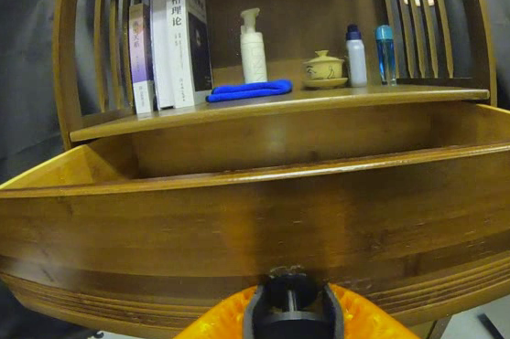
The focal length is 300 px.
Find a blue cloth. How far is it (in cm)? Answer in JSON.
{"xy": [249, 90], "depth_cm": 49.3}
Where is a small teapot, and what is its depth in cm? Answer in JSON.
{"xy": [324, 68], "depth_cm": 51.8}
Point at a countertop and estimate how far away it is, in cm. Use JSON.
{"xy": [414, 93], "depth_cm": 31.1}
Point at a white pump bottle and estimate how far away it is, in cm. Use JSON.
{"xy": [252, 47], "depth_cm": 51.1}
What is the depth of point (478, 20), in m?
0.29
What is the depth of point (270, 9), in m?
0.58
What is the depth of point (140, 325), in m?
0.15
